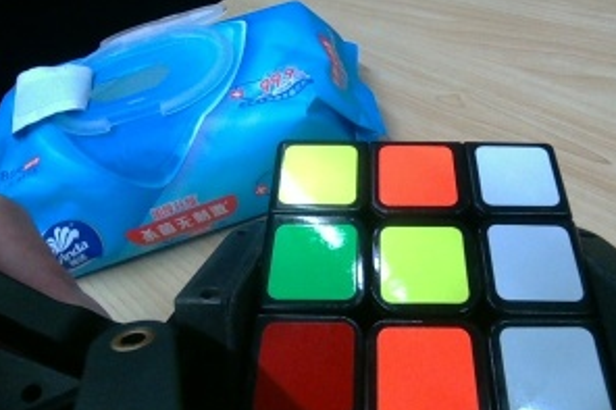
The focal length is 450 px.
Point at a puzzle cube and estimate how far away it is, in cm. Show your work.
Position in the image: (421, 296)
Endpoints: (257, 303), (592, 303)
Size in pixels = 592 − 257 = 335 px
Real size ≈ 6.0 cm
Distance from the camera = focal length × real size ÷ size in pixels = 450 × 6.0 ÷ 335 = 8.1 cm
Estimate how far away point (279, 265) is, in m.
0.09
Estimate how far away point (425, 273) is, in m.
0.08
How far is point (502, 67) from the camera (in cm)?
29.8
